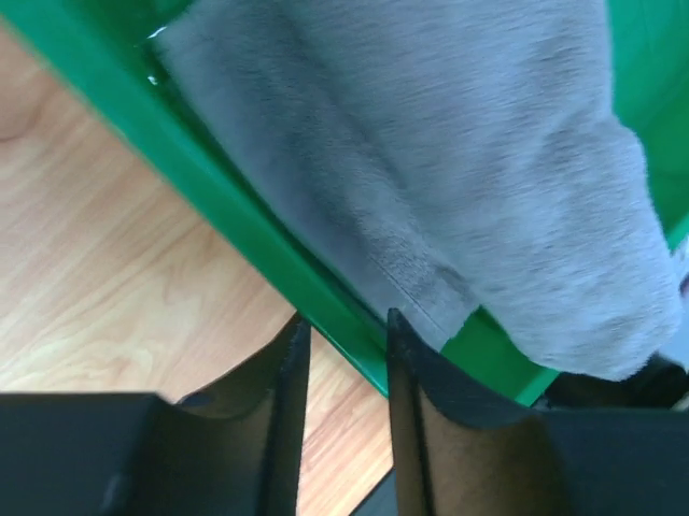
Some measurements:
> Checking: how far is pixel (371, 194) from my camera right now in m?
0.171
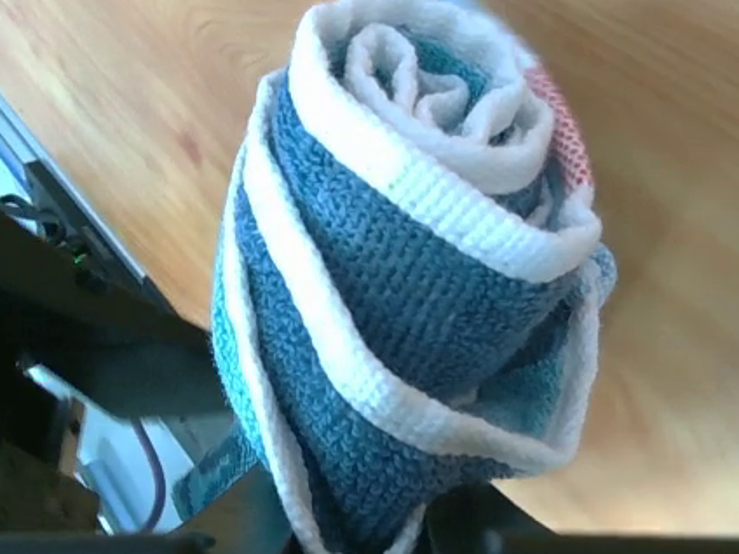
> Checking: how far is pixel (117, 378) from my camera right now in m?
0.193
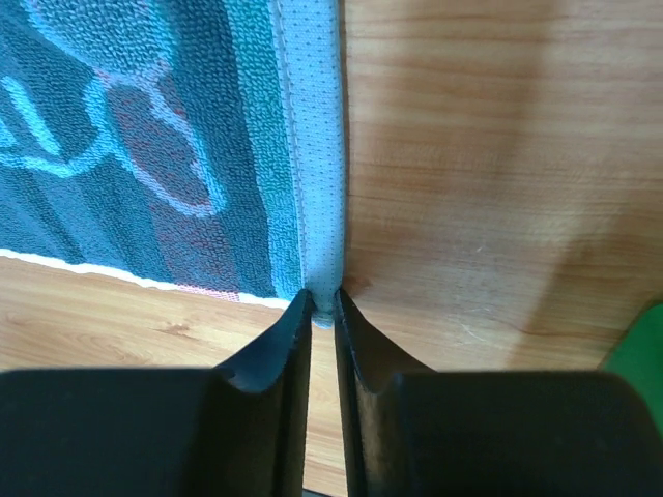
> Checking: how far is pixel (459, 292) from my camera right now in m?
0.131
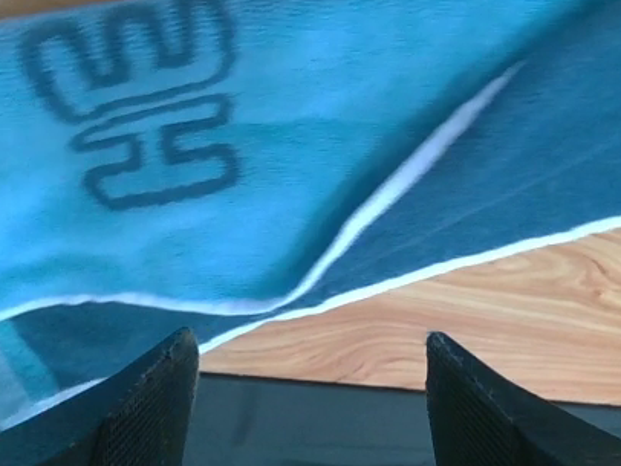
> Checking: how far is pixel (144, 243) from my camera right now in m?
0.196
